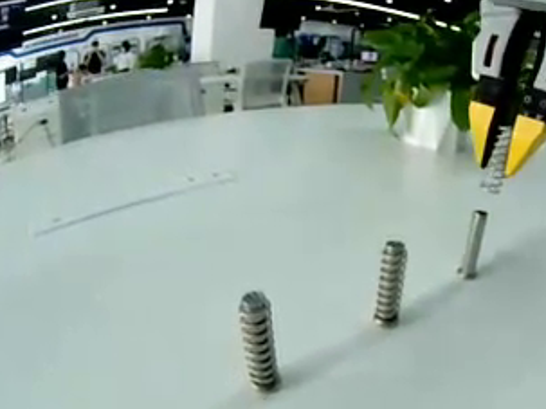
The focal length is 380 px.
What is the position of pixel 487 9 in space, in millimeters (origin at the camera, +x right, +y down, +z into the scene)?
(140, -151, 223)

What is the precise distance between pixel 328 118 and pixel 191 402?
3.033ft

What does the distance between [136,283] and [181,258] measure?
4.9cm

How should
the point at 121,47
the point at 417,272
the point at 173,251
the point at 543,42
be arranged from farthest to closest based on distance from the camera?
the point at 121,47 → the point at 173,251 → the point at 417,272 → the point at 543,42

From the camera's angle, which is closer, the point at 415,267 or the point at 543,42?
the point at 543,42

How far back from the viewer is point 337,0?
19.021 ft

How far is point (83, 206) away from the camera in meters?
0.471

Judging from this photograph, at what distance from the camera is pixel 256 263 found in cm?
31.4

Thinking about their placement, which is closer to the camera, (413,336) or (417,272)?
(413,336)

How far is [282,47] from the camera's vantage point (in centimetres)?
389.0

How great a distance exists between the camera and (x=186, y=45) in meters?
5.692

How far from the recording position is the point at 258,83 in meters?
3.199

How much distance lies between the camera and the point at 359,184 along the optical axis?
0.497m

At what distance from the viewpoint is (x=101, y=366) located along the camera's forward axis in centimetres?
21.0

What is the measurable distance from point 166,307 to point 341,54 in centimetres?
629.4

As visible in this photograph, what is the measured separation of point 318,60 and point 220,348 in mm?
6024

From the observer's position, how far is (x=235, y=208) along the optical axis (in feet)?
1.410

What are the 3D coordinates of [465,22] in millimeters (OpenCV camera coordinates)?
(315, -348, 577)

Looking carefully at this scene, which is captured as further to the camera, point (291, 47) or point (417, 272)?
point (291, 47)

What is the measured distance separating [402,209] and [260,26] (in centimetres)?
379.5

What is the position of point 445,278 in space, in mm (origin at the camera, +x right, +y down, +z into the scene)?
(138, 58, 279)

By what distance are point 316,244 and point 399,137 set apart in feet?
1.675

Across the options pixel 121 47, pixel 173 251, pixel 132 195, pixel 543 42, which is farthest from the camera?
pixel 121 47
